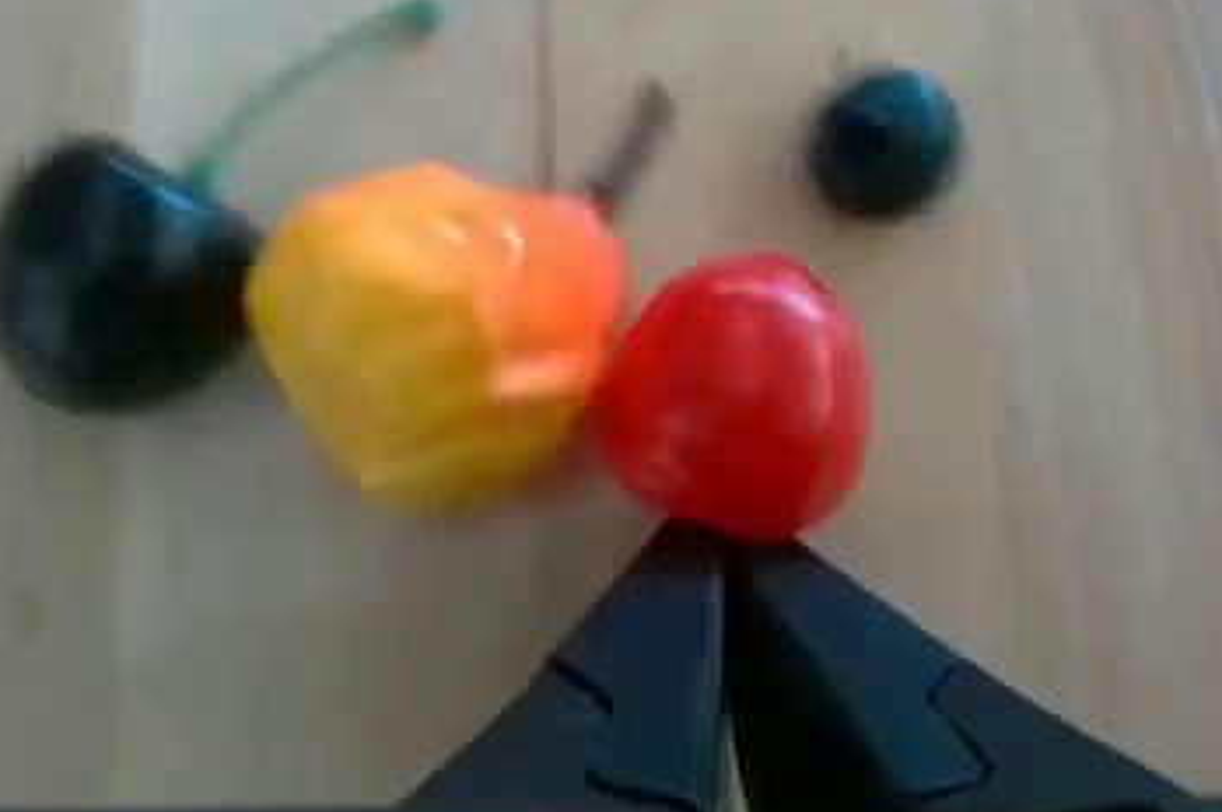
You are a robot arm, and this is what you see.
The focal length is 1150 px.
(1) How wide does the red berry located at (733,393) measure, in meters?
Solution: 0.025
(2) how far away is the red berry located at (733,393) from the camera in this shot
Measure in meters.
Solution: 0.099
